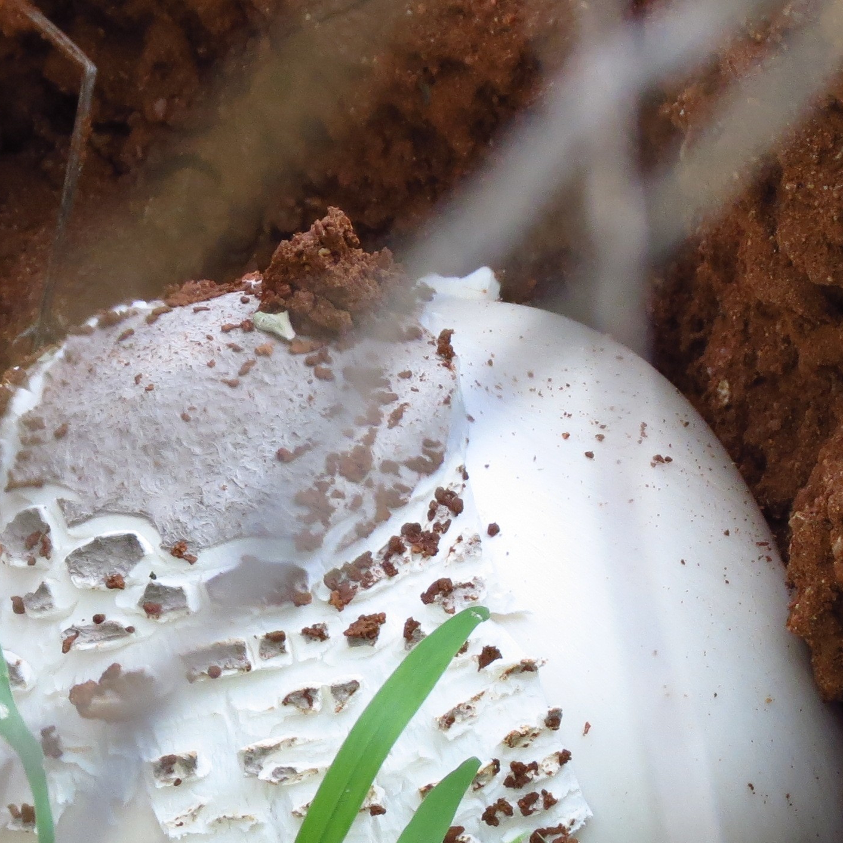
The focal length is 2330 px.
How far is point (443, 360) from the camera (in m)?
0.31
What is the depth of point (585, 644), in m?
0.30
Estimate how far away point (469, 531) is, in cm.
30.0
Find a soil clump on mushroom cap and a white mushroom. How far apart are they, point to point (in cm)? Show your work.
Soil clump on mushroom cap: pixel (326, 278), depth ≈ 31.2 cm
White mushroom: pixel (254, 667), depth ≈ 29.4 cm
Difference across the image ≈ 5.3 cm
Depth difference = 31.2 - 29.4 = 1.8 cm
Distance = sqrt(difference across the image^2 + depth difference^2) = sqrt(5.3^2 + 1.8^2) = 5.6 cm
